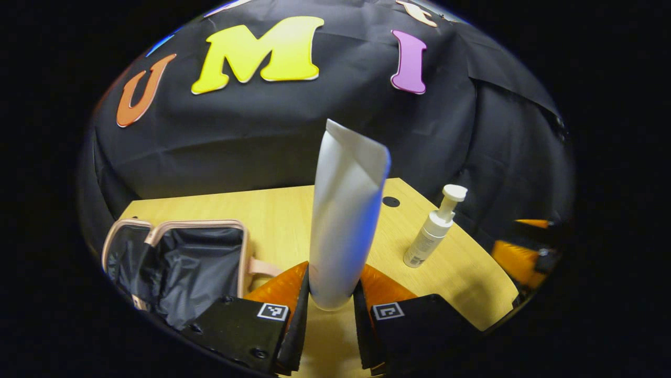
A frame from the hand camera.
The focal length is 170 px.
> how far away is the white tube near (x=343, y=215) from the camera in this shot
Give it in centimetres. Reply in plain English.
The white tube near (x=343, y=215) has a depth from the camera of 7.5 centimetres.
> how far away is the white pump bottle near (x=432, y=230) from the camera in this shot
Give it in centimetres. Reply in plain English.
The white pump bottle near (x=432, y=230) has a depth from the camera of 20.7 centimetres.
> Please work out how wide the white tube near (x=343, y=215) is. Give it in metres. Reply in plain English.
From the image, the width of the white tube near (x=343, y=215) is estimated at 0.035 metres.
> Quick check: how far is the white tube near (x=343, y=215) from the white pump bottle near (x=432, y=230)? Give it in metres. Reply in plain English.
Measured point to point, the white tube near (x=343, y=215) and the white pump bottle near (x=432, y=230) are 0.198 metres apart.
